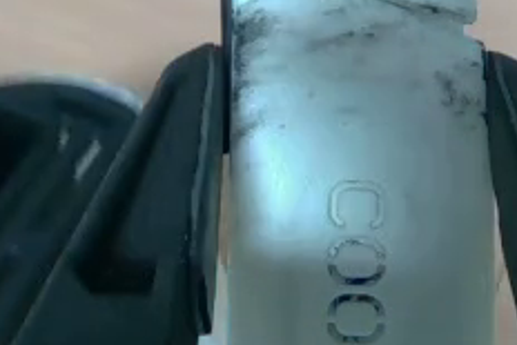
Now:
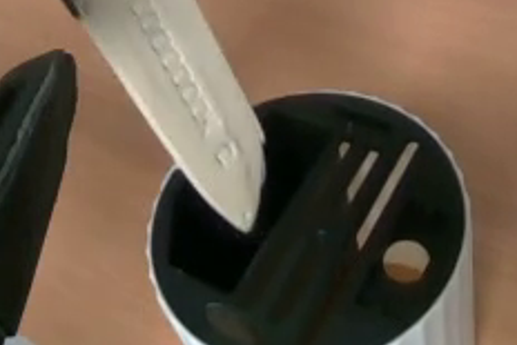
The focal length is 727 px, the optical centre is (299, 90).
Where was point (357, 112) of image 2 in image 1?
[78, 101]
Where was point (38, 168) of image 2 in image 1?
on the gripper
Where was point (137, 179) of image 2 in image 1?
out of view
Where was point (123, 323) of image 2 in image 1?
out of view
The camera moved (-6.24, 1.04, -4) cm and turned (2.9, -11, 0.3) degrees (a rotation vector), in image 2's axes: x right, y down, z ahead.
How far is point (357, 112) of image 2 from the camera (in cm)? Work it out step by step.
In image 1: (78, 101)
Lens distortion: small
Corrected for the turn = (78, 101) rotated by (-2.9, 11, -0.3) degrees = (224, 138)
Shift in x = 224 − 357 = -133 px
Pixels from centre = 224 − 299 = -75 px
Depth = (focal length × move right − pixels from centre × move ahead) ÷ shift = (727 × (-6.24) − (-75) × (-4)) ÷ (-133) = (-4536.48 − 300) ÷ (-133) = -4836.48 ÷ (-133) = 36.4 cm
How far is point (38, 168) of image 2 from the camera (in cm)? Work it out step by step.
In image 1: it moves with the camera, so can't triangulate
Depth ≈ 10.5 cm
